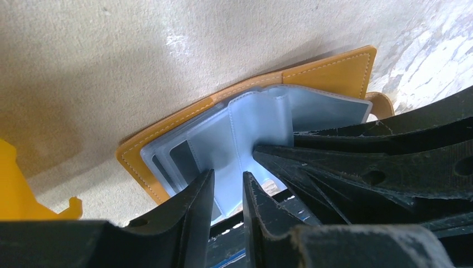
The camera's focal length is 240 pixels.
[request] hmm, the card holder at 256,118... left of my hand or right?
[reply] right
[request] With 5.1 centimeters more along my pointing direction, would I still be short of the card holder at 256,118?
[reply] nope
